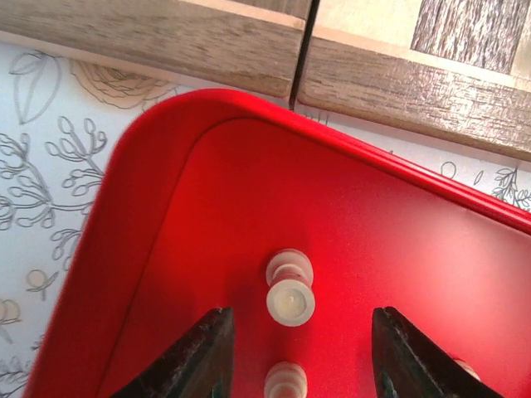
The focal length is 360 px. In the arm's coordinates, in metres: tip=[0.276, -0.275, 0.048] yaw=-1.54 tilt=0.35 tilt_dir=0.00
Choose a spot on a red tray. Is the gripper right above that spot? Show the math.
Red tray: at (238, 182)
Spot straight below the gripper: (302, 321)
Error right in the picture ≈ -0.022 m
Error up in the picture ≈ 0.037 m
Picture right, in the arm's axes = (cos(yaw), sin(yaw)) = (cos(-1.54), sin(-1.54)) = (0.031, -1.000)
Picture up, in the arm's axes = (-sin(yaw), cos(yaw)) = (1.000, 0.031)
Move = error right × picture right + error up × picture up = -0.022 × (0.031, -1.000) + 0.037 × (1.000, 0.031) = (0.036, 0.023) m
Goal = tip + move = (0.276, -0.275) + (0.036, 0.023) = (0.312, -0.252) m
Distance to move = √(0.036² + 0.023²) = 0.043 m
Lined up (within 0.02 m)? 0.043 ≥ 0.02, so no
